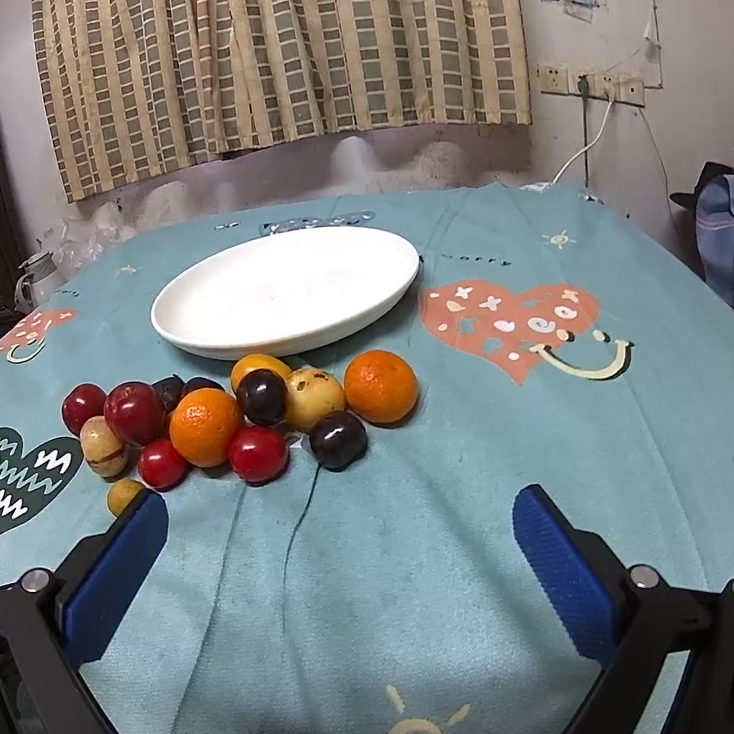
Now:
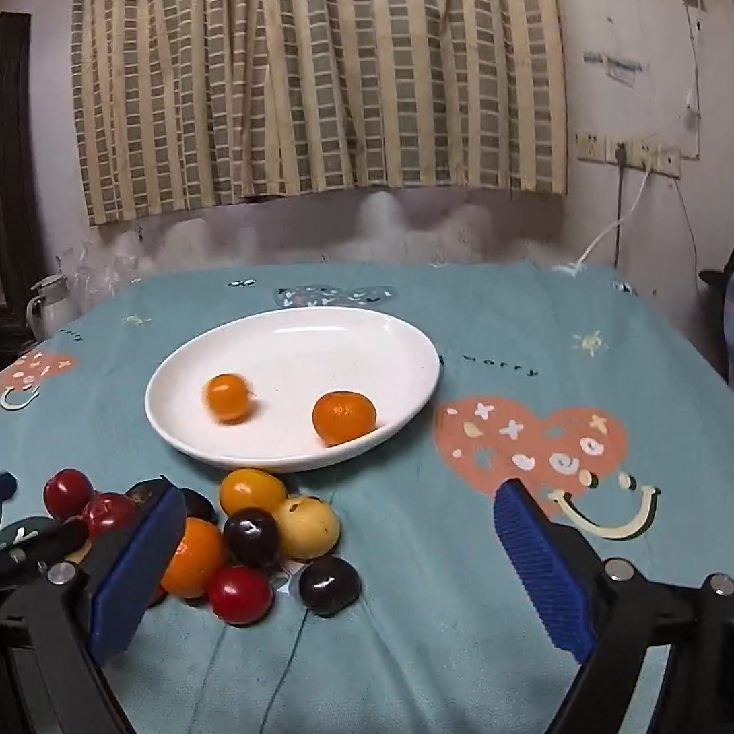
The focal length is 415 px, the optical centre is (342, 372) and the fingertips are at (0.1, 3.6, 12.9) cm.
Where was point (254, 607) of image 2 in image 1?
[271, 463]
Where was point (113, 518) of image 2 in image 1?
[133, 401]
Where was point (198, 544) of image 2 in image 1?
[215, 406]
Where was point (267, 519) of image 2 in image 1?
[275, 379]
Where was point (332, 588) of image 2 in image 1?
[342, 437]
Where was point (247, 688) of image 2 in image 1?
[270, 534]
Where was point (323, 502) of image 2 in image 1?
[325, 376]
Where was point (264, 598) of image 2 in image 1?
[280, 455]
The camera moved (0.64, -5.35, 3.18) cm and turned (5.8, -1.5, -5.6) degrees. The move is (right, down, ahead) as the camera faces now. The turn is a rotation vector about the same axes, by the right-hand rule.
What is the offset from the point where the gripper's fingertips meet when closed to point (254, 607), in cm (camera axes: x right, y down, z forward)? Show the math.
In image 1: (271, 463)
Lens distortion: too large to triangulate
Depth ~ 17.9 cm
Right of the camera ~ -4.4 cm
Down from the camera ~ 11.7 cm
From the fingertips = (right, down, depth) - fingertips = (-4.4, 11.7, 17.9) - (0.1, 3.6, 12.9) = (-4.5, 8.1, 5.0) cm
Between the fingers? no
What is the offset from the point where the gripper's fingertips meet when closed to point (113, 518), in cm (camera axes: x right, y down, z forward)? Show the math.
In image 1: (133, 401)
Lens distortion: too large to triangulate
Depth ~ 19.1 cm
Right of the camera ~ -12.5 cm
Down from the camera ~ 7.9 cm
From the fingertips = (right, down, depth) - fingertips = (-12.5, 7.9, 19.1) - (0.1, 3.6, 12.9) = (-12.6, 4.3, 6.2) cm
Between the fingers? no
